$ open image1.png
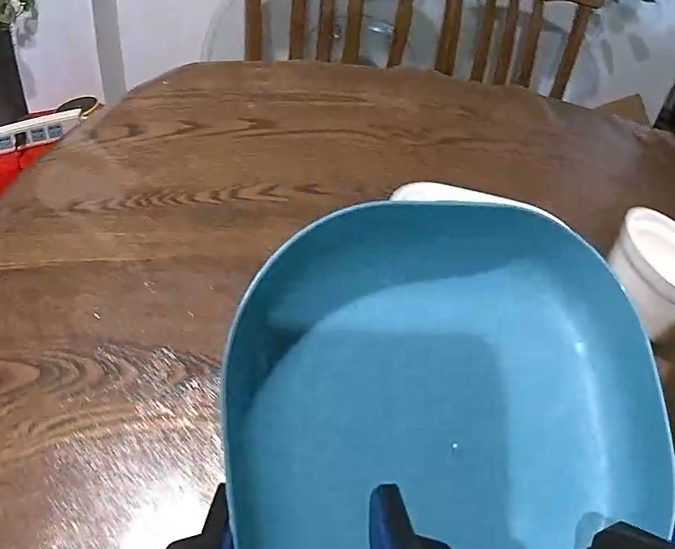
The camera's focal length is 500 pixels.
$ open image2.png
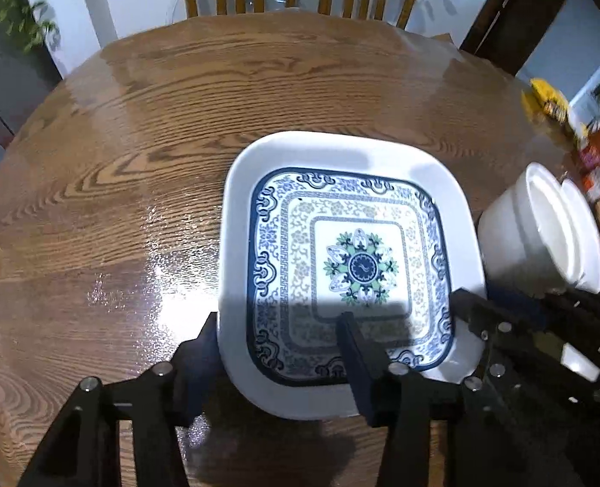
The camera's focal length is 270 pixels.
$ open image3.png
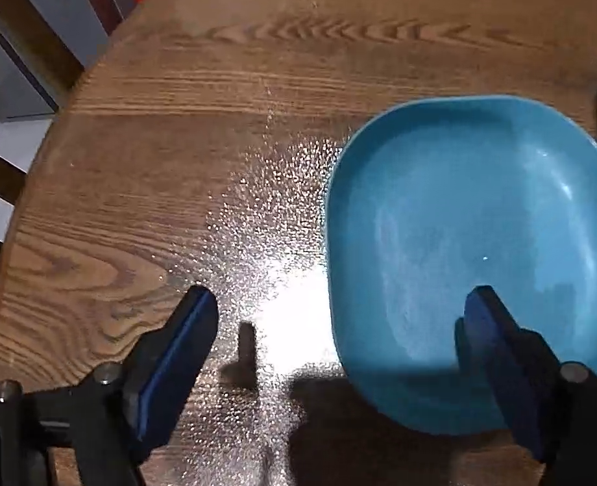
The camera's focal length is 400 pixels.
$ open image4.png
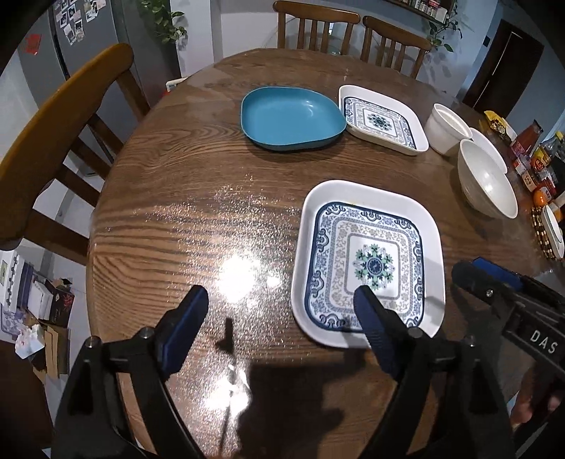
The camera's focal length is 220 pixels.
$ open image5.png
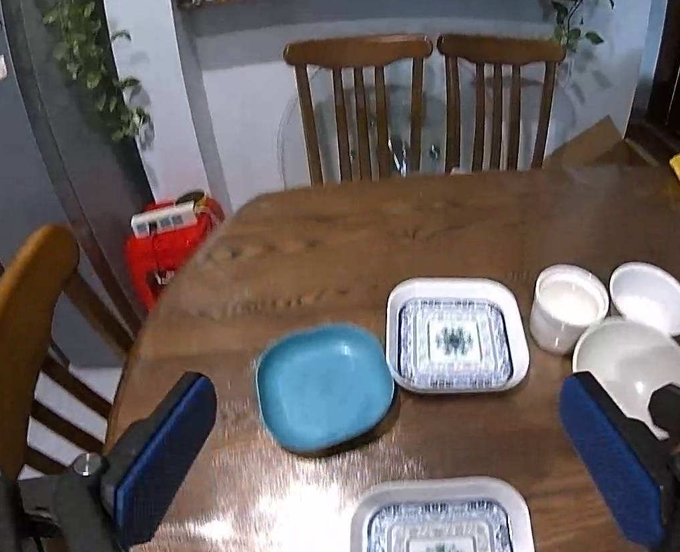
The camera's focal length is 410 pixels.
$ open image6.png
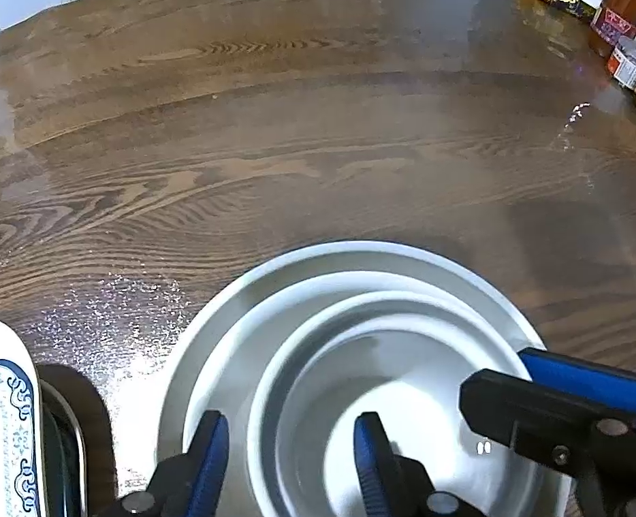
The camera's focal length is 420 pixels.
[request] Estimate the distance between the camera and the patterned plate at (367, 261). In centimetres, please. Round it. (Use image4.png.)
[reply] 18
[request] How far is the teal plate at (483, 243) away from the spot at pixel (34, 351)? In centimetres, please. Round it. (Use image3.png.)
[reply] 22
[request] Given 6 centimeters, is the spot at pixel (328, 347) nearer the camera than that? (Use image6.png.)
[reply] no
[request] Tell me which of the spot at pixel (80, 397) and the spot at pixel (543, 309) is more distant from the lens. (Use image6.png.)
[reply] spot at pixel (543, 309)
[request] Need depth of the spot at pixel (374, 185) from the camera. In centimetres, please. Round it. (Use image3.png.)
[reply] 16
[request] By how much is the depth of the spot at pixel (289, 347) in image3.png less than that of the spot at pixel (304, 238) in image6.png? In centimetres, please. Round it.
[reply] 7
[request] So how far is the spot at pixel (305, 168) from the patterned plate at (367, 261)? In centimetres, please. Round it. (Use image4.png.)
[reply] 12
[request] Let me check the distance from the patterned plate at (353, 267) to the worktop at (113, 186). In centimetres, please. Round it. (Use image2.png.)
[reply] 16
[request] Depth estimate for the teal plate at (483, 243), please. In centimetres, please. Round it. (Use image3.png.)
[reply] 15
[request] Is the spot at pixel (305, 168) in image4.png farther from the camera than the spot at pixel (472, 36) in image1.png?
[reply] no
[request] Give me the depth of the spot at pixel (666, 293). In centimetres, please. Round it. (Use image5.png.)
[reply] 40
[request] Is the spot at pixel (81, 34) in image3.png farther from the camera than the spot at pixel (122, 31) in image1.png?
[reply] no
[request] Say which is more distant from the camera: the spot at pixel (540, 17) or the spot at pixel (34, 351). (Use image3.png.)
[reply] spot at pixel (540, 17)
